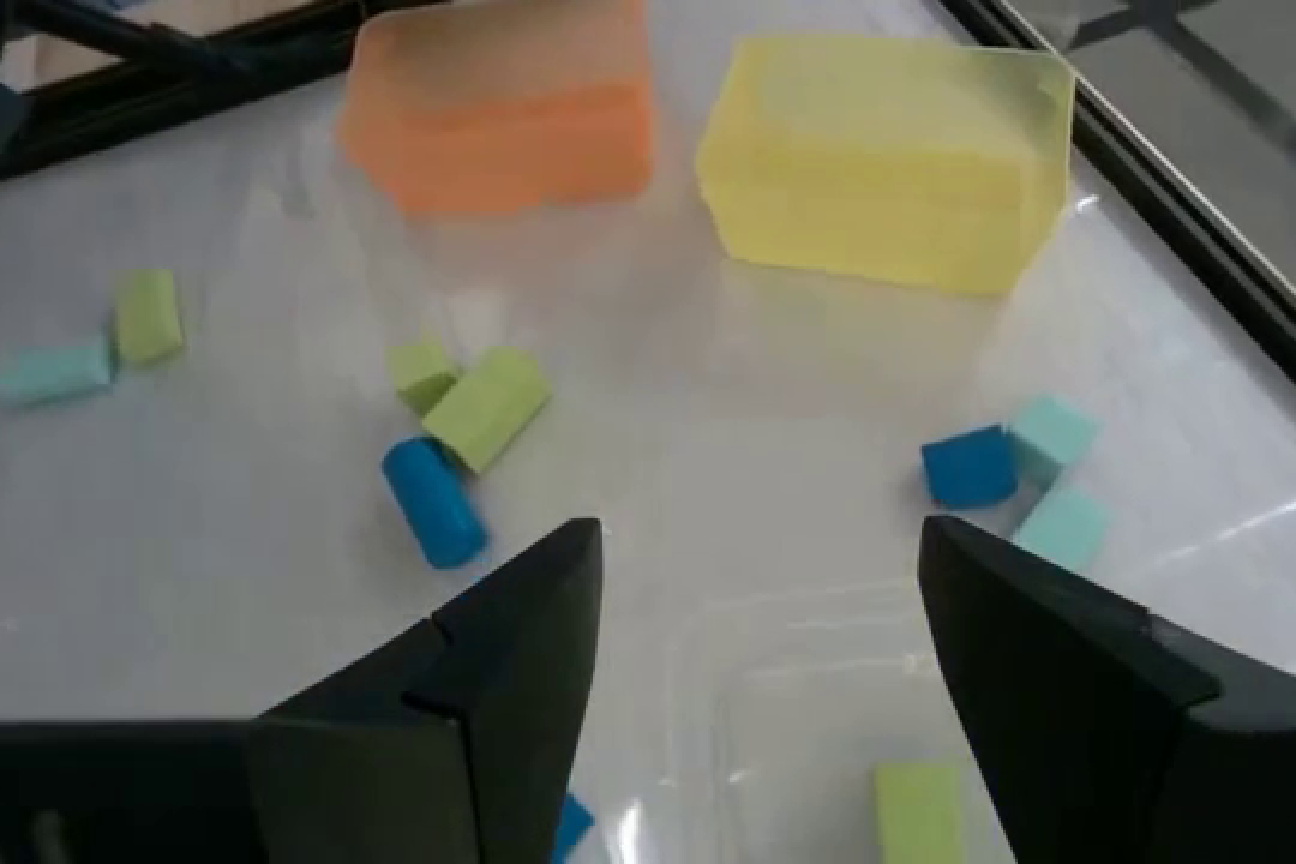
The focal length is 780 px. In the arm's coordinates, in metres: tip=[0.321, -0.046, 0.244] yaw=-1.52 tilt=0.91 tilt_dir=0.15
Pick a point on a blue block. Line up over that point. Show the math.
Blue block: pixel (418, 476)
Spot straight below the gripper: (814, 785)
Offset right in the image ≈ -0.179 m
Offset up in the image ≈ 0.135 m
Image right, in the arm's axes = (cos(yaw), sin(yaw)) = (cos(-1.52), sin(-1.52)) = (0.051, -0.999)
Image up, in the arm's axes = (-sin(yaw), cos(yaw)) = (0.999, 0.051)
Move = offset right × image right + offset up × image up = -0.179 × (0.051, -0.999) + 0.135 × (0.999, 0.051) = (0.126, 0.186) m
New position = tip + move = (0.321, -0.046) + (0.126, 0.186) = (0.447, 0.140) m
Length of the move = √(0.126² + 0.186²) = 0.225 m
Lined up already (within 0.02 m)? 0.225 ≥ 0.02, so no
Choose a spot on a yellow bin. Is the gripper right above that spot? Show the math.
Yellow bin: pixel (884, 159)
Spot straight below the gripper: (814, 785)
Offset right in the image ≈ 0.069 m
Offset up in the image ≈ 0.348 m
Image right, in the arm's axes = (cos(yaw), sin(yaw)) = (cos(-1.52), sin(-1.52)) = (0.051, -0.999)
Image up, in the arm's axes = (-sin(yaw), cos(yaw)) = (0.999, 0.051)
Move = offset right × image right + offset up × image up = 0.069 × (0.051, -0.999) + 0.348 × (0.999, 0.051) = (0.351, -0.051) m
New position = tip + move = (0.321, -0.046) + (0.351, -0.051) = (0.672, -0.097) m
Length of the move = √(0.351² + (-0.051)²) = 0.355 m
Lined up (within 0.02 m)? 0.355 ≥ 0.02, so no
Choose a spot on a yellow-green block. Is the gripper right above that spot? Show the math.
Yellow-green block: pixel (483, 411)
Spot straight below the gripper: (814, 785)
Offset right in the image ≈ -0.152 m
Offset up in the image ≈ 0.170 m
Image right, in the arm's axes = (cos(yaw), sin(yaw)) = (cos(-1.52), sin(-1.52)) = (0.051, -0.999)
Image up, in the arm's axes = (-sin(yaw), cos(yaw)) = (0.999, 0.051)
Move = offset right × image right + offset up × image up = -0.152 × (0.051, -0.999) + 0.170 × (0.999, 0.051) = (0.162, 0.161) m
New position = tip + move = (0.321, -0.046) + (0.162, 0.161) = (0.483, 0.115) m
Length of the move = √(0.162² + 0.161²) = 0.228 m
Lined up (within 0.02 m)? 0.228 ≥ 0.02, so no
